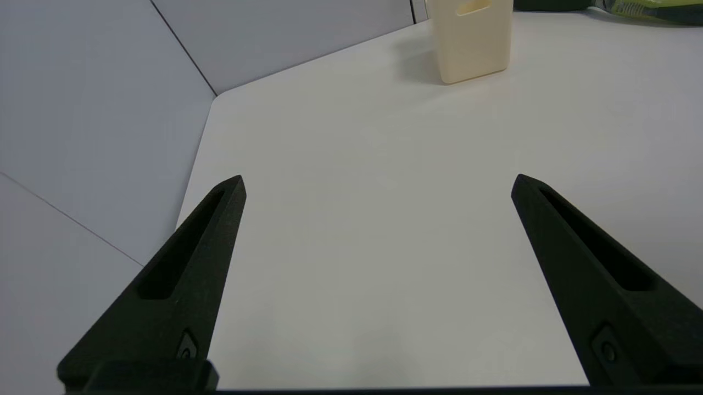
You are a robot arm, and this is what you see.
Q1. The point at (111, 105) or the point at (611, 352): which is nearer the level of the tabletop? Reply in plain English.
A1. It's the point at (111, 105).

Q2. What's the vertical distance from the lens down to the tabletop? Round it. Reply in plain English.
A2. It's 12 in up.

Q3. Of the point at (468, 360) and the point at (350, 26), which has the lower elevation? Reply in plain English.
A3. The point at (468, 360) is lower.

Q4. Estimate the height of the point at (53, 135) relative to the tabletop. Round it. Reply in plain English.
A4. Its height is 7 in.

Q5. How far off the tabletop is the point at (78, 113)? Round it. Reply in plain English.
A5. It's 7 in up.

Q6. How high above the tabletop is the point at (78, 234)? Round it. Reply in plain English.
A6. Its height is 4 in.

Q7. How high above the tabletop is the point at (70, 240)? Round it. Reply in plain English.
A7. It's 4 in up.

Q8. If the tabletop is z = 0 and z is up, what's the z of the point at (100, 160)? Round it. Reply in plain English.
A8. It's 5 in up.

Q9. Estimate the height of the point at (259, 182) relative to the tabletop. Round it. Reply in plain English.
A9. Its height is 0 in.

